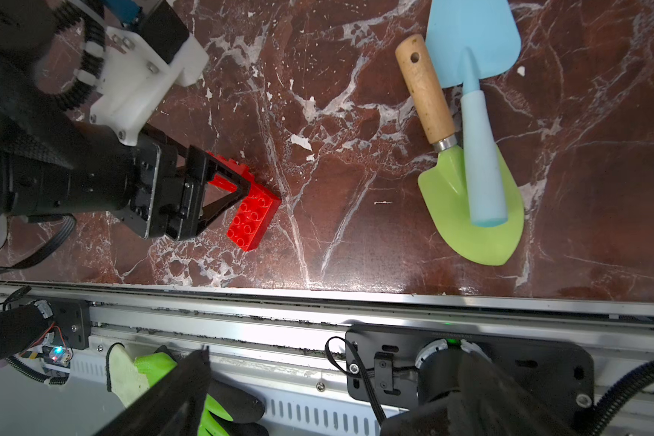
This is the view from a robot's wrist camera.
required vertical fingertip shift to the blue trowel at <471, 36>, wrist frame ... Up 12 cm
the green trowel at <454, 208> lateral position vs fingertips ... Right 11 cm
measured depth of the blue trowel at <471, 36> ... 21 cm
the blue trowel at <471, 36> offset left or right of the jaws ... Right 12 cm
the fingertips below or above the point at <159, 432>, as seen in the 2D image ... Above
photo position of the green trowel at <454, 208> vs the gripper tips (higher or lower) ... Higher
